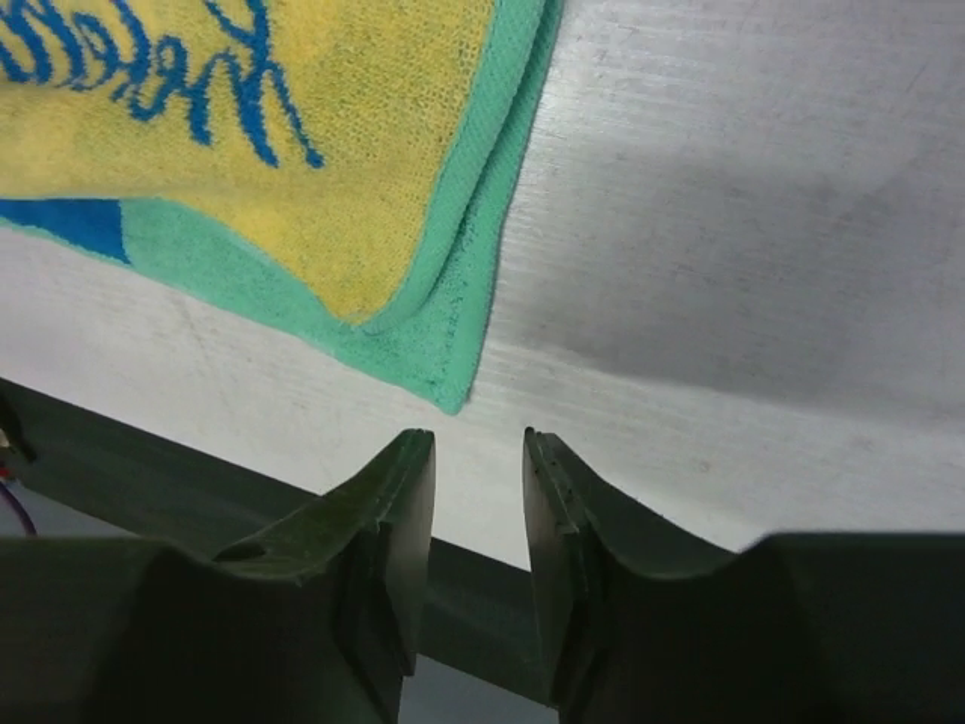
In the photo, the towel located at (303, 165) is found to the left of the gripper.
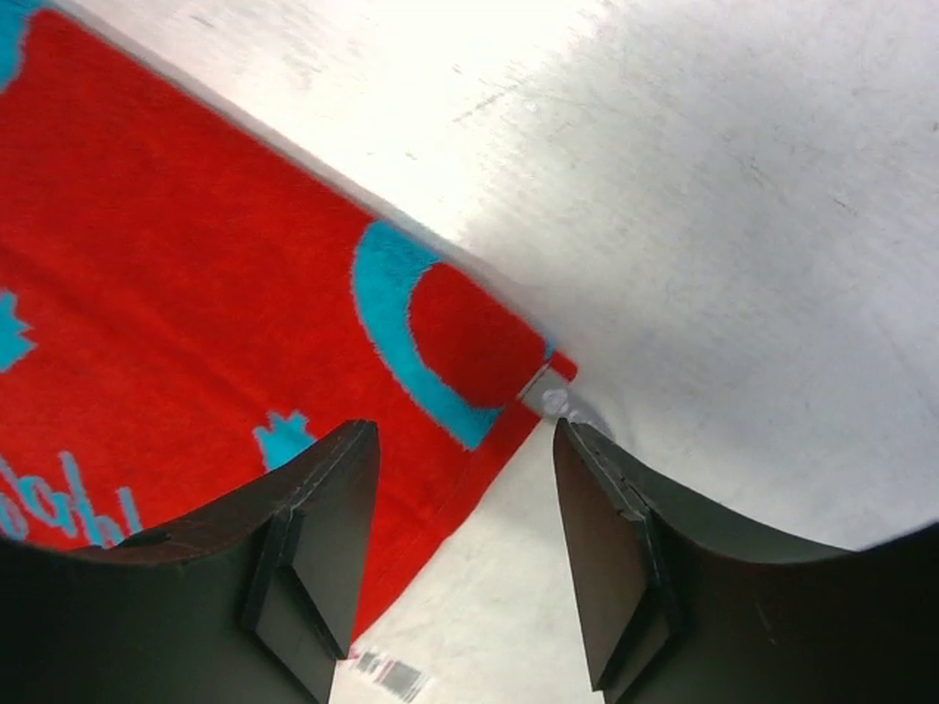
In the photo, the red towel located at (207, 308) is found to the left of the gripper.
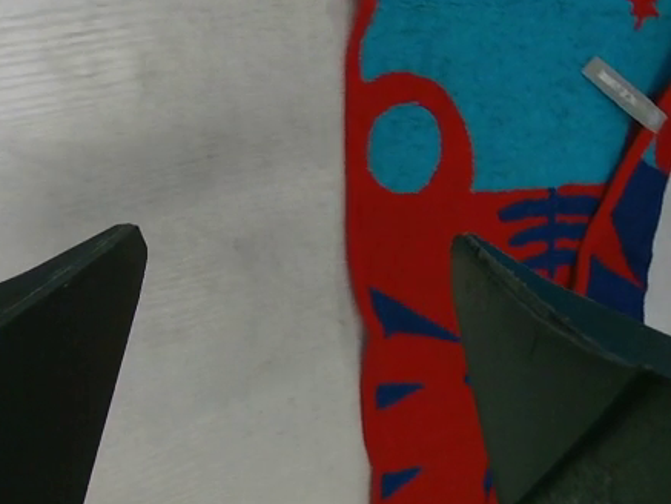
In the photo, the small grey label located at (636, 105) is found to the right of the gripper.
